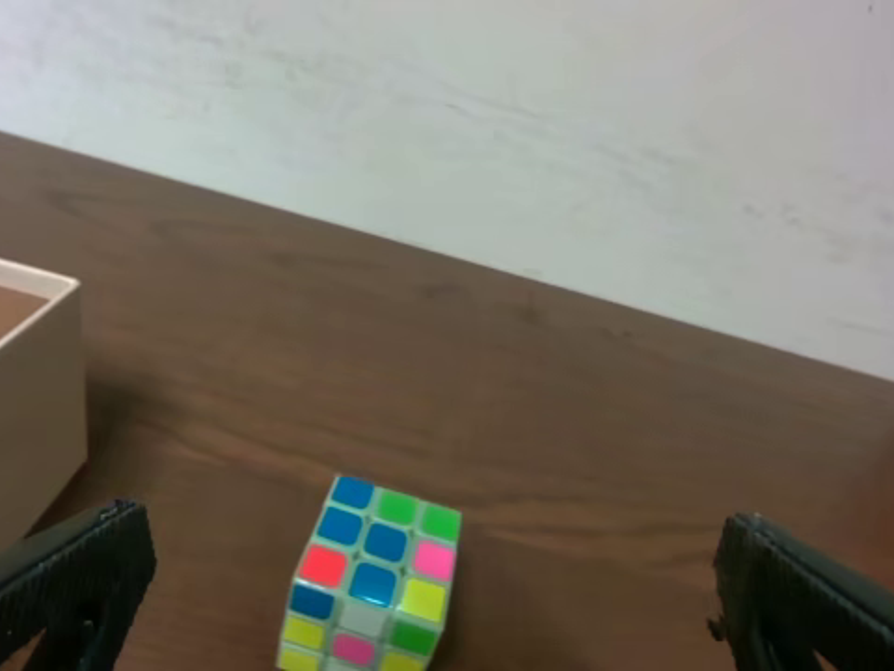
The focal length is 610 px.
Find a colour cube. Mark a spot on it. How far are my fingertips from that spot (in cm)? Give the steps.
Where the fingertips would meet: at (427, 555), depth ≈ 9.5 cm
Colour cube: at (369, 589), depth ≈ 21.3 cm
Forward = object depth - fingertip depth = 21.3 - 9.5 = 11.8 cm
Right of the fingertips ≈ -2.1 cm
Down from the fingertips ≈ 5.6 cm
Straight-line distance = √(forward² + right² + down²) = √(11.8² + (-2.1)² + 5.6²) = 13.2 cm
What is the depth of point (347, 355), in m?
0.426
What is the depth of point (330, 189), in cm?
57.9
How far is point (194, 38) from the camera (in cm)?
52.0
